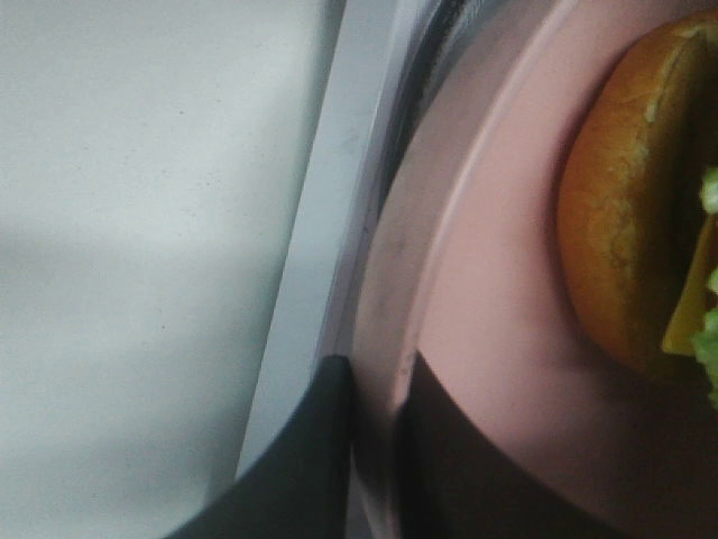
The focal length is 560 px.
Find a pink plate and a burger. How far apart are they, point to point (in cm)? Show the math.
Pink plate: at (494, 282), depth ~ 14.3 cm
Burger: at (623, 225), depth ~ 13.9 cm
Difference in the image plane ~ 3.4 cm
Depth difference = 14.3 - 13.9 = 0.4 cm
Total distance = sqrt(difference in the image plane**2 + depth difference**2) = sqrt(3.4**2 + 0.4**2) = 3.4 cm
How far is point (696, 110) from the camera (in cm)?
13.9
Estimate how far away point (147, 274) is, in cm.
17.7
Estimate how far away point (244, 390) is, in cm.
21.3
